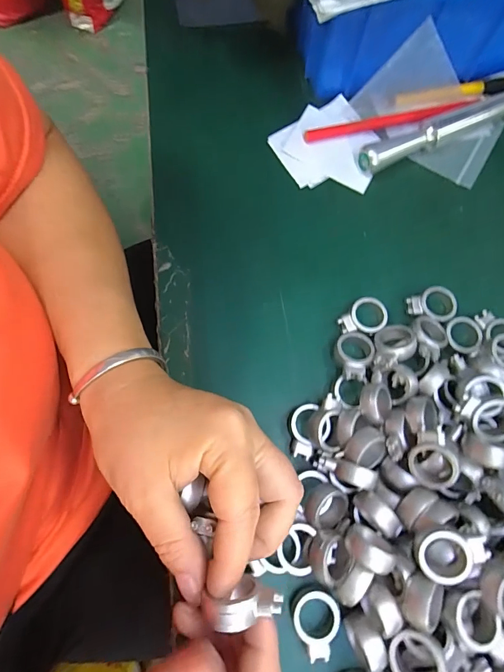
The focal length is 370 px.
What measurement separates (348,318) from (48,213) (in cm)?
20.2

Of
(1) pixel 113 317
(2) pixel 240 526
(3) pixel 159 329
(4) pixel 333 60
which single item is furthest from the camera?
(4) pixel 333 60

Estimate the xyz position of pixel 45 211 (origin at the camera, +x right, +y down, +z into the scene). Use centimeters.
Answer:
(-12.4, -7.5, 22.3)

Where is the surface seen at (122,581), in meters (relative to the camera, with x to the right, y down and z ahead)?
(-0.107, 0.202, 0.307)

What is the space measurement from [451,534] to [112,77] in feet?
5.832

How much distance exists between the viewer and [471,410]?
8.42 inches

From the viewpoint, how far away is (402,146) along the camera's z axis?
29.1 centimetres

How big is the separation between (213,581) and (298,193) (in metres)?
0.269

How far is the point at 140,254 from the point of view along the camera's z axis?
466 millimetres

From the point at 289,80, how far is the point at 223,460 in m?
0.332

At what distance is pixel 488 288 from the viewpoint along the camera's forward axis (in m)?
0.295

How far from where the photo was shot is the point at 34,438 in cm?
19.4

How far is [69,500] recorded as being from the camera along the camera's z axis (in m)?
0.285

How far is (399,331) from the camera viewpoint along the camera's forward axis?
252 mm

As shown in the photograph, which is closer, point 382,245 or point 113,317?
point 113,317

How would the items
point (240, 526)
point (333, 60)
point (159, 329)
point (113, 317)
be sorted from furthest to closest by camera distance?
point (333, 60) → point (159, 329) → point (113, 317) → point (240, 526)

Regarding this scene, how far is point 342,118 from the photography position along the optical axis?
0.308 meters

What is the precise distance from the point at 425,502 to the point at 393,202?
8.63 inches

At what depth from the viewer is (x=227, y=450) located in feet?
0.530

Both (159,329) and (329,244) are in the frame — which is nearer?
(159,329)

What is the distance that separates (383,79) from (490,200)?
5.10 inches

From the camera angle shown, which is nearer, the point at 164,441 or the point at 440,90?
the point at 164,441

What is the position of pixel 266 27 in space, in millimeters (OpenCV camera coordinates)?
(13, -282, 340)
